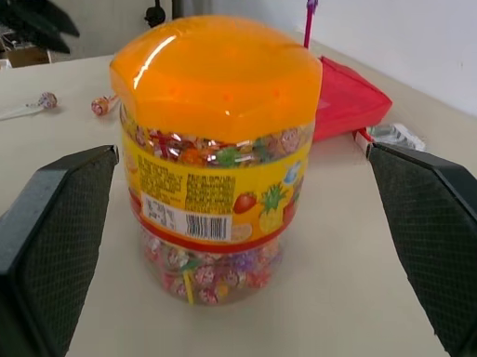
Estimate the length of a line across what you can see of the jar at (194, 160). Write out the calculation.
Actual span ≈ 13.2 cm
Opposite edges: (126, 172), (311, 142)
Span in the image = sqrt((311 - 126)^2 + (172 - 142)^2) = 187 px
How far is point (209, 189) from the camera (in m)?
0.232
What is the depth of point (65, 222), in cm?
6.9
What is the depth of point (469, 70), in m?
0.603
